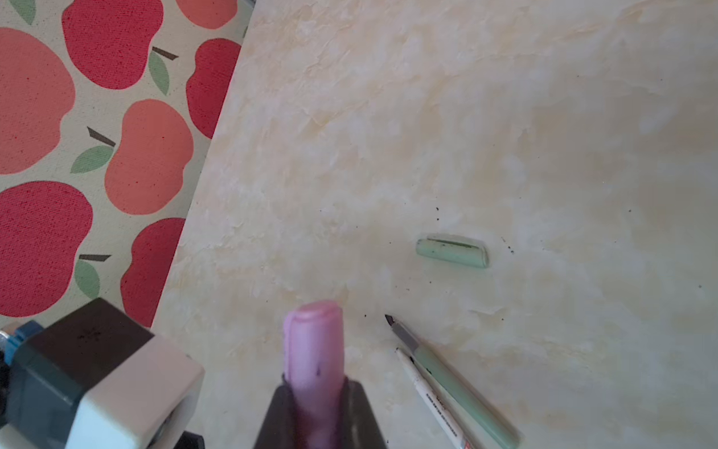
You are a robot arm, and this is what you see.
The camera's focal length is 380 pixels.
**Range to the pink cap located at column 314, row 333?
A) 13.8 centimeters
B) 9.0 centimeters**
B) 9.0 centimeters

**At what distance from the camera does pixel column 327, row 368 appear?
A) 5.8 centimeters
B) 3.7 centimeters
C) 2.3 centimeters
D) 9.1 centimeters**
D) 9.1 centimeters

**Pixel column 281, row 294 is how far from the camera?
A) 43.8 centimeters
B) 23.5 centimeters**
A) 43.8 centimeters

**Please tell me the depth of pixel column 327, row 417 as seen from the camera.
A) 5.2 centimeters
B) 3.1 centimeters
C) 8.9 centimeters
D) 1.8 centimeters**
C) 8.9 centimeters

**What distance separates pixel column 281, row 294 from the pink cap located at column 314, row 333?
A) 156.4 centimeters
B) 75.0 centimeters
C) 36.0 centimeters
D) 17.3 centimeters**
C) 36.0 centimeters

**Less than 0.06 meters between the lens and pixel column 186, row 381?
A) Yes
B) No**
B) No

